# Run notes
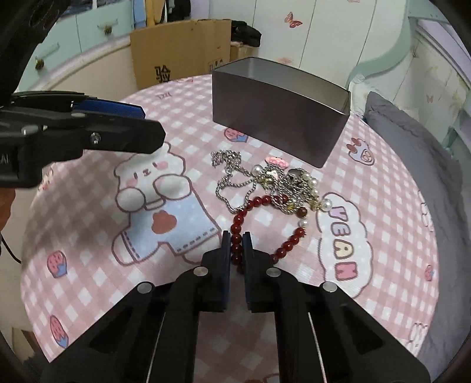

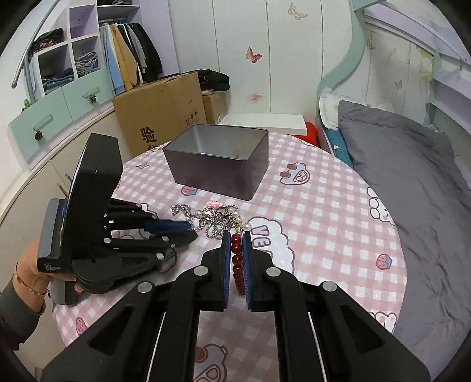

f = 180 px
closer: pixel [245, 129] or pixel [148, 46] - Pixel [245, 129].
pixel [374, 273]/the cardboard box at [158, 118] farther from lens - The cardboard box at [158, 118].
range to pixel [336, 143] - 34.4 inches.
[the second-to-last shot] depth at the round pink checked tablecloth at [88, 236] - 4.5 inches.
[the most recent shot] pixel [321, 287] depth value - 2.5 inches.
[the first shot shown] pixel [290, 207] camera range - 5.6 inches.
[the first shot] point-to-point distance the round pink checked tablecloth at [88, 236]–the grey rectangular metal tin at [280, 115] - 8.0 inches.
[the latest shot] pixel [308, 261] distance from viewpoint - 7.0 inches.
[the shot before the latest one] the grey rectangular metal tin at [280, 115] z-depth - 6.2 inches.
